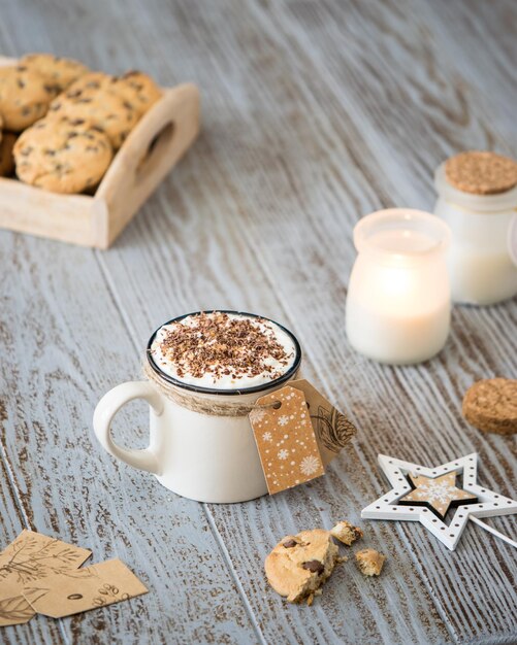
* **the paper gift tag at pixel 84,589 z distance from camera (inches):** 30
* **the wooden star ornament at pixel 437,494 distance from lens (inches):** 33
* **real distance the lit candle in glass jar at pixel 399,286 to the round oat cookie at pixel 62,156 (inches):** 11
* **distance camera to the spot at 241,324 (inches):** 33
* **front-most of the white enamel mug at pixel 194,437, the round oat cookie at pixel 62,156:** white enamel mug
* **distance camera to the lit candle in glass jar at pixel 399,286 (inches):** 37
